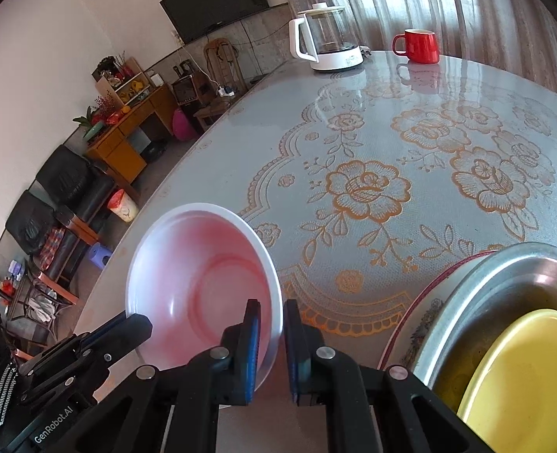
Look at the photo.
measured depth of the surface at (273, 53)	1655 mm
farther from lens, the surface at (331, 227) or the surface at (269, 125)	the surface at (269, 125)
sensor-to-surface at (155, 205) distance	358 mm
